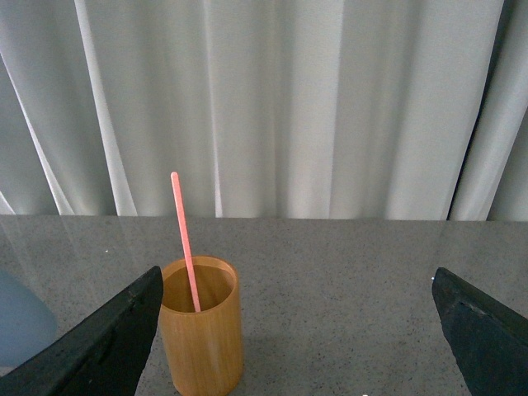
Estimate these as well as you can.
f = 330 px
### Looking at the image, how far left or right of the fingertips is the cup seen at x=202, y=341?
left by 2.5 in

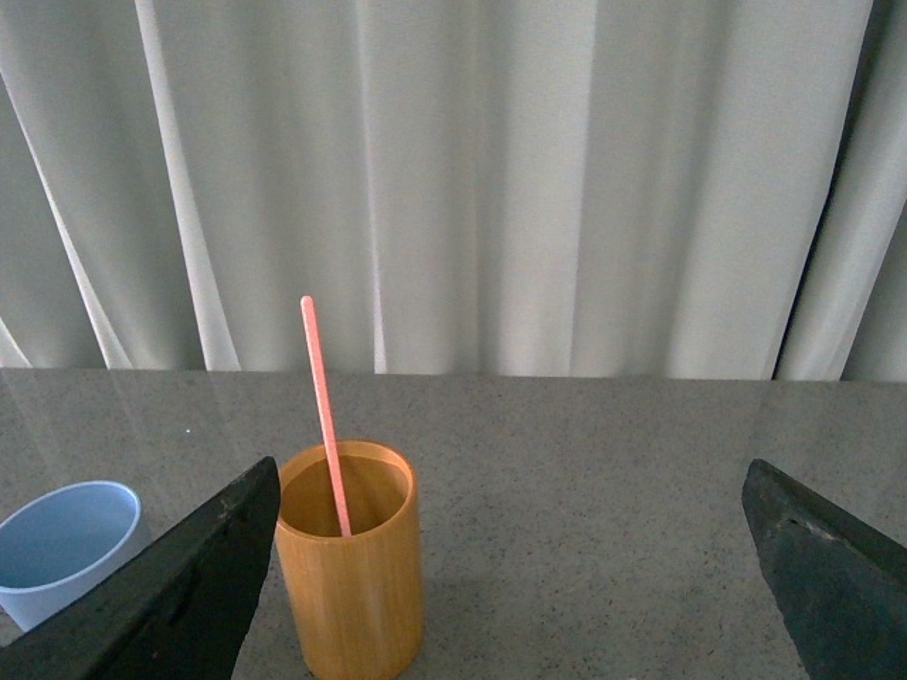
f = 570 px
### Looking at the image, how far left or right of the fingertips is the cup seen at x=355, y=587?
left by 2.3 in

